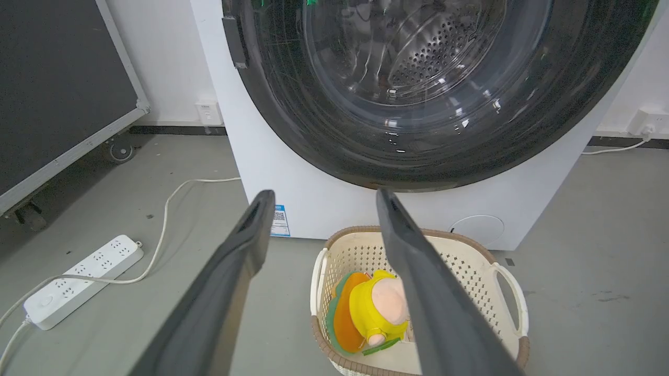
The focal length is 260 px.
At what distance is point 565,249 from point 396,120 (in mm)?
566

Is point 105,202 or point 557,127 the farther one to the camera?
point 105,202

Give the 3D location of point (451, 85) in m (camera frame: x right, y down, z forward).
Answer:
(0.189, -0.148, 0.391)

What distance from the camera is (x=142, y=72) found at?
0.981 metres

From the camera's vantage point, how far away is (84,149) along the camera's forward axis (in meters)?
0.790

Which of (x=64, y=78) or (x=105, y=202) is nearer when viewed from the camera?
(x=64, y=78)

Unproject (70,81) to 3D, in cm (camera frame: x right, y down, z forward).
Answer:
(-77.4, -29.8, 72.8)

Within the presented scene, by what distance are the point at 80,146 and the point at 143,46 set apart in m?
0.420

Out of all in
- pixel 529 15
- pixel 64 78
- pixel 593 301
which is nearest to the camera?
pixel 529 15

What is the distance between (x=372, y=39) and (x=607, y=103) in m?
0.355

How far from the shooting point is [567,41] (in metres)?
0.284

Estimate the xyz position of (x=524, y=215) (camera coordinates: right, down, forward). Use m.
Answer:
(0.388, 0.069, 0.494)

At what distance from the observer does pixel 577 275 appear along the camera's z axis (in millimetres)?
542

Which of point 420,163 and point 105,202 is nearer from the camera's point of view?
point 420,163

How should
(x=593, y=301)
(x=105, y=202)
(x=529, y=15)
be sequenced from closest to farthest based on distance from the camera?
1. (x=529, y=15)
2. (x=593, y=301)
3. (x=105, y=202)

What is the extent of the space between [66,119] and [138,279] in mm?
550

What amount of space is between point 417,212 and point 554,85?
0.299 m

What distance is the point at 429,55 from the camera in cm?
37.5

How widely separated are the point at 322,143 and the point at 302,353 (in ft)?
1.246

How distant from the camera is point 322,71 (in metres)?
0.391

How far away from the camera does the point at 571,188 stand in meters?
0.760

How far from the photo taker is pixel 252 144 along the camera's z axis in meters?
0.462

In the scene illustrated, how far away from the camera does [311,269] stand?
1.924ft
